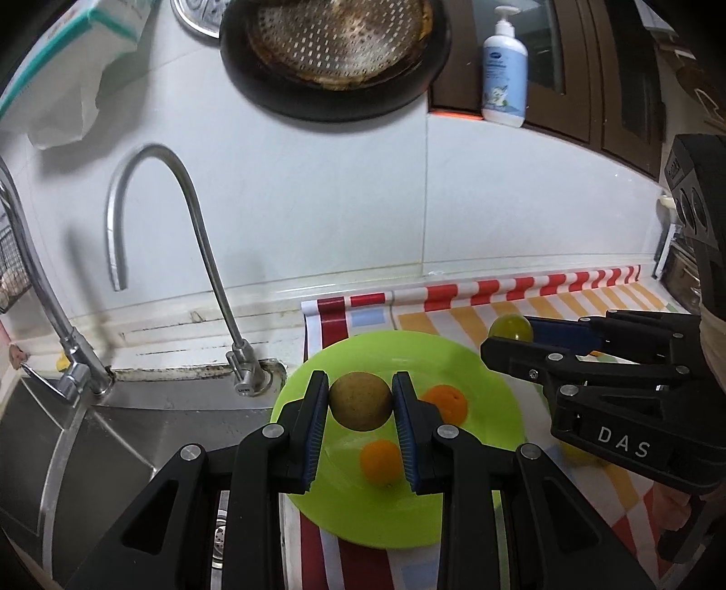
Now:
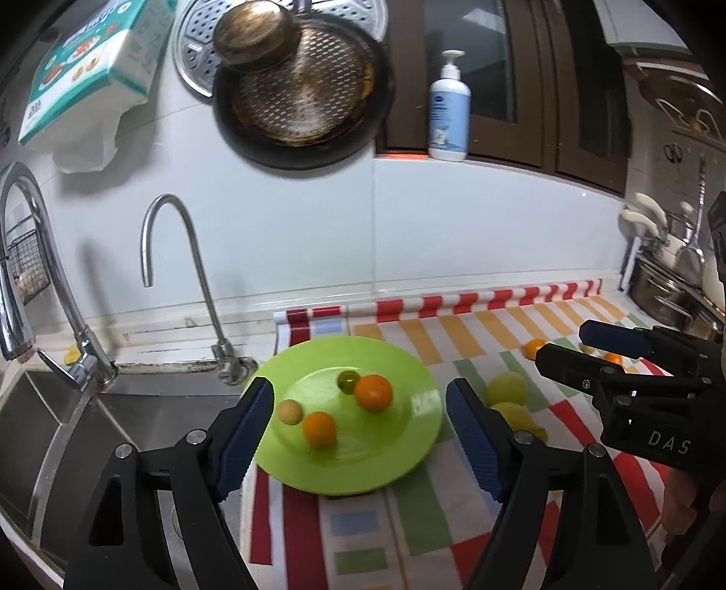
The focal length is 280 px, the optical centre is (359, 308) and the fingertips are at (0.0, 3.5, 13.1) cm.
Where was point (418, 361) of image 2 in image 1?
[479, 358]
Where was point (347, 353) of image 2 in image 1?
[399, 351]
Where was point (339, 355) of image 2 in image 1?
[389, 353]
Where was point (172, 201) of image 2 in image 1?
[162, 155]
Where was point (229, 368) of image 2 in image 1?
[249, 377]
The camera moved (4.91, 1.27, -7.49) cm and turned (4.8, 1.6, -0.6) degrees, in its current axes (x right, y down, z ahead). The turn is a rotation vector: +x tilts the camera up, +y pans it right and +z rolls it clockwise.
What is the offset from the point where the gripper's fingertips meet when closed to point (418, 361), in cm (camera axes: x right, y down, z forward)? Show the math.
Same point in image 1: (479, 358)
Lens distortion: too large to triangulate
Estimated depth ~ 33.0 cm
Right of the camera ~ 7.1 cm
Down from the camera ~ 6.5 cm
Offset = (right, down, depth) - fingertips = (7.1, 6.5, 33.0) - (0.0, 3.5, 13.1) = (7.1, 3.0, 19.9) cm
Is that point where the fingertips would close? no
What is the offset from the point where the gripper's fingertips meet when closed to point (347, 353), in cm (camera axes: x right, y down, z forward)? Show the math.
Same point in image 1: (399, 351)
Lens distortion: small
Without the rotation = (399, 351) rotated by (-4.8, -1.6, 0.6) degrees = (391, 376)
Shift in x = 391 - 347 = 44 px
Pixels from centre = 391 - 359 = 32 px
Depth = (focal length * move right - pixels from centre * move ahead) / shift = (280 * 4.91 - 32 * (-7.49)) / 44 = (1374.8 - (-239.68)) / 44 = 1614.48 / 44 = 36.7 cm
Right of the camera = (x - centre x) * depth / focal length = (347 - 359) * 36.7 / 280 = -1.6 cm
Down from the camera = (y - centre y) * depth / focal length = (353 - 308) * 36.7 / 280 = 5.9 cm
Offset = (right, down, depth) - fingertips = (-1.6, 5.9, 36.7) - (0.0, 3.5, 13.1) = (-1.6, 2.4, 23.6) cm
Is that point where the fingertips would close? no
